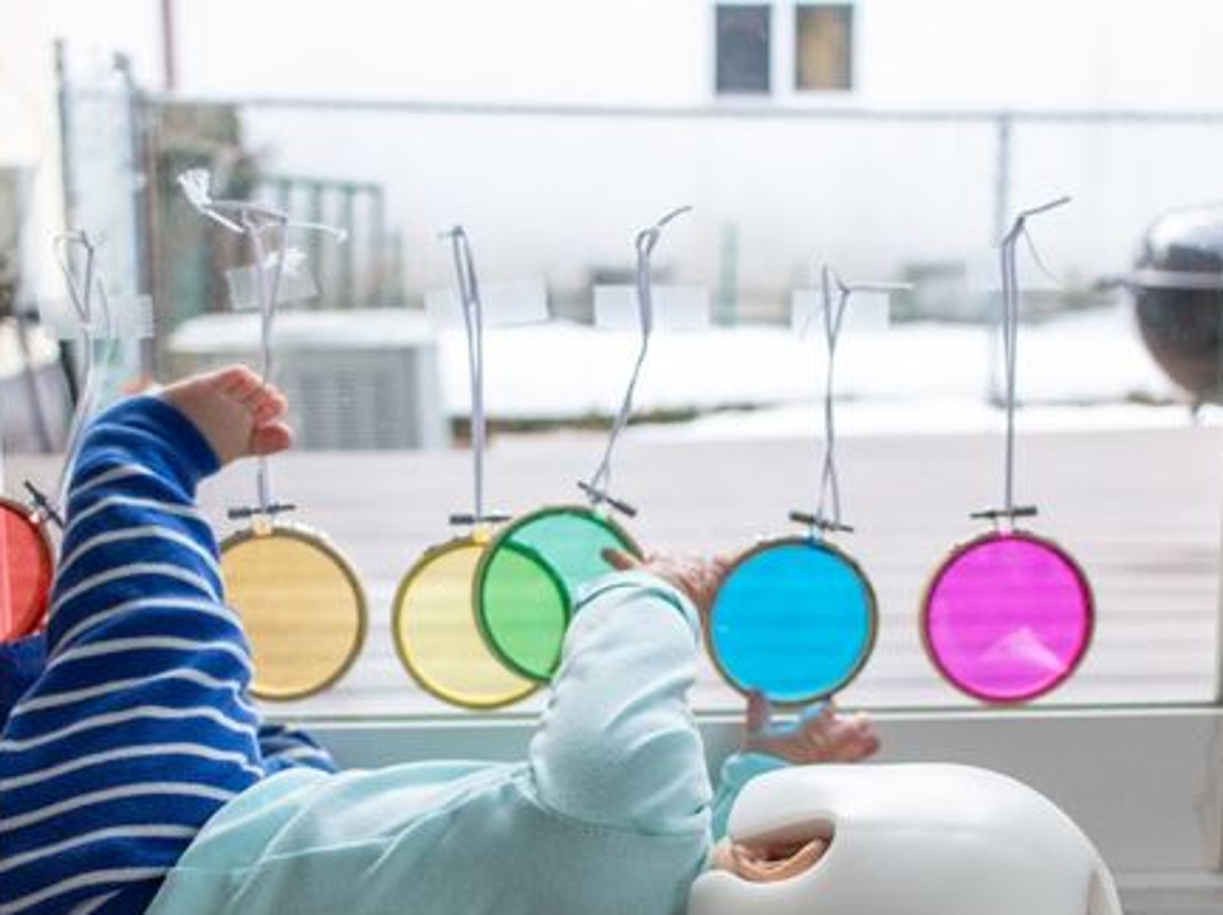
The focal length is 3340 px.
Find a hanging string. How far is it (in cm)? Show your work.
Location: (266, 283)
Opposite edges: (249, 201), (275, 512)
Span in pixels = sqrt((275 - 249)**2 + (512 - 201)**2) = 312 px
Actual span ~ 14.1 cm
Distance from the camera = focal length * actual span / span in pixels = 3340 * 14.1 / 312 = 150.9 cm
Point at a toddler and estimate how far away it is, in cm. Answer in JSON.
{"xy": [323, 868], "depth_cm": 134.4}
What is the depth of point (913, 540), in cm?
156.3
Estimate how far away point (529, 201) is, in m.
1.518
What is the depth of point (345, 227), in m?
1.518
